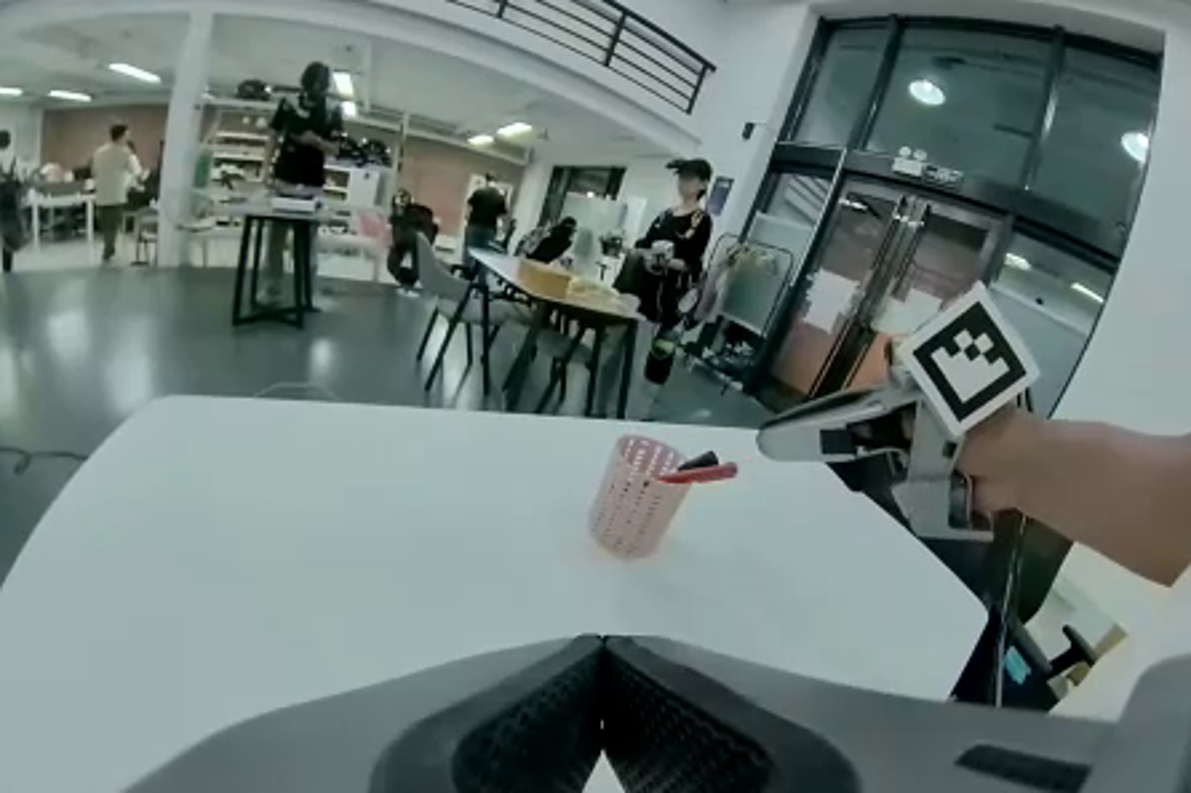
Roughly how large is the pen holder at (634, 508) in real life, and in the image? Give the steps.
Real size ~ 12.9 cm
Opposite edges: (617, 555), (662, 443)
Apparent size = sqrt((662 - 617)**2 + (555 - 443)**2) = 121 px
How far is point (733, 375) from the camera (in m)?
4.31
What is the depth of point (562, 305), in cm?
162.3
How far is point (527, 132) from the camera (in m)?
4.93
